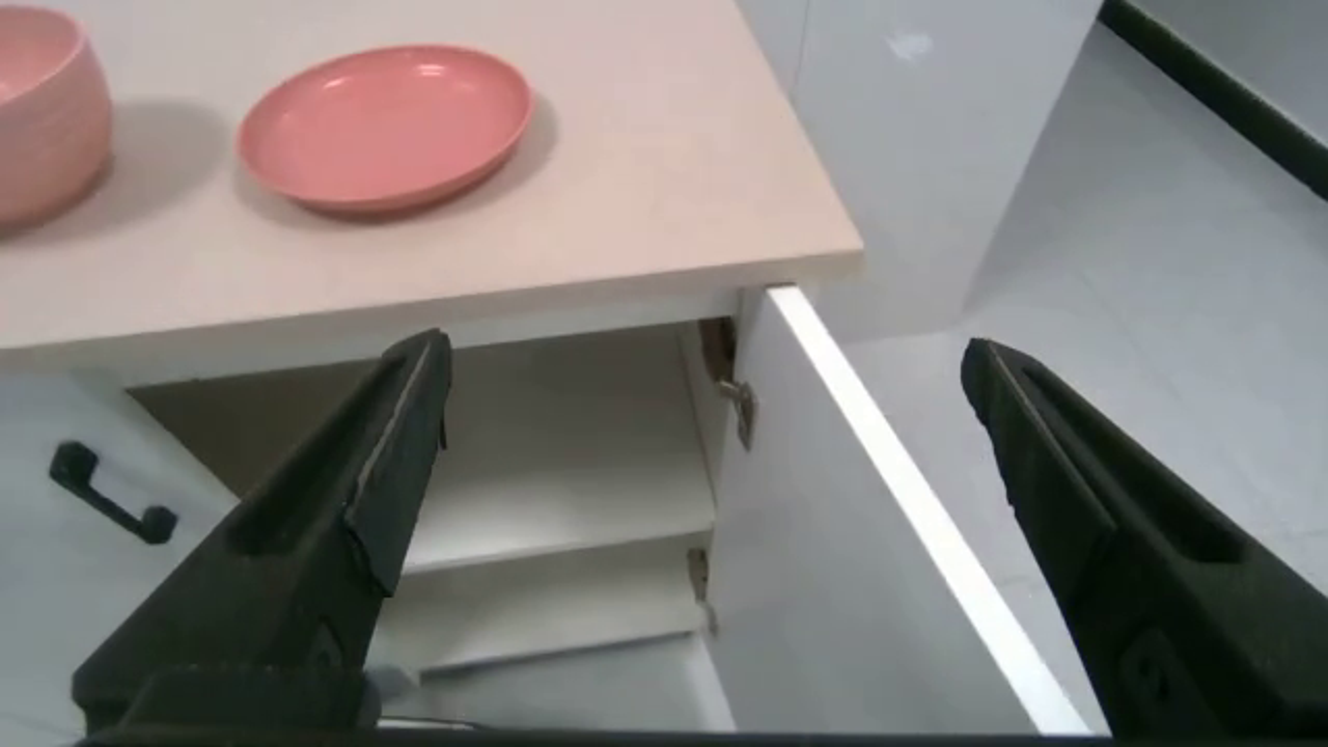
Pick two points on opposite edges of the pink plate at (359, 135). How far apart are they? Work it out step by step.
Actual span ≈ 16.9 cm
Edge pixels: (245, 165), (530, 93)
Span in pixels = √((530 − 245)² + (165 − 93)²) = 294 px
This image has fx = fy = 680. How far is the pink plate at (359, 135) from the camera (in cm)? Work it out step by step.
Depth = focal length × actual span / span in pixels = 680 × 16.9 / 294 = 39.1 cm
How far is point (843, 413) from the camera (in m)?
0.321
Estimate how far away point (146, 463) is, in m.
0.473
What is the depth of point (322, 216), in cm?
38.6
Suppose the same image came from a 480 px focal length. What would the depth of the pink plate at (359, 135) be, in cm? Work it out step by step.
Depth = focal length × actual span / span in pixels = 480 × 16.9 / 294 = 27.6 cm
